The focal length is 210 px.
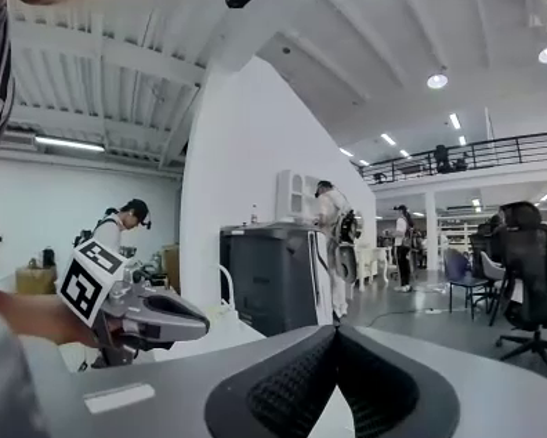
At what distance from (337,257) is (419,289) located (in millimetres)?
2310

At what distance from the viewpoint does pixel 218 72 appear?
1596mm

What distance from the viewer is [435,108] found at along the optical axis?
4.584m

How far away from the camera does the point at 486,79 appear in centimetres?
314.5

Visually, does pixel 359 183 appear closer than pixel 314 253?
No

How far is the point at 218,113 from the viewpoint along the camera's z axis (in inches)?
63.26

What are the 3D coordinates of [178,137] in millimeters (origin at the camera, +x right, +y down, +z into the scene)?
(-1406, -1149, 2983)

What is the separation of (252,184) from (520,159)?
6.343m

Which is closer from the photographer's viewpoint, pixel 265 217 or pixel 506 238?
pixel 506 238

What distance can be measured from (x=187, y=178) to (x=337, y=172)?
3022mm

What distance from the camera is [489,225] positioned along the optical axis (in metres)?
1.680

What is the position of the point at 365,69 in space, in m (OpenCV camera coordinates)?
(2.399, -4.450, 4.943)

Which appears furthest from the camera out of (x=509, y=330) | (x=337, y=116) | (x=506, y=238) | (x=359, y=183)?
(x=337, y=116)

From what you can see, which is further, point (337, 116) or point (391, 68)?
point (337, 116)

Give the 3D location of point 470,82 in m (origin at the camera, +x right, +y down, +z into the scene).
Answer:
(5.246, -4.105, 3.562)

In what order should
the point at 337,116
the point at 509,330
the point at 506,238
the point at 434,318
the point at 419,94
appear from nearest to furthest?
the point at 506,238 < the point at 509,330 < the point at 434,318 < the point at 419,94 < the point at 337,116

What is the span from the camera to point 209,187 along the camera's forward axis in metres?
1.553

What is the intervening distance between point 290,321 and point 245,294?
1.223 feet

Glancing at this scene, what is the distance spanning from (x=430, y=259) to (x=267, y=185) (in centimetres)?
508.0

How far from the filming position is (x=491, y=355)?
85.3cm

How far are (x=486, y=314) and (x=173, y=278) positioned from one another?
3.682 meters

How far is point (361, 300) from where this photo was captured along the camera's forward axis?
115.77 inches

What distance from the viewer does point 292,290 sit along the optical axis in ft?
4.354
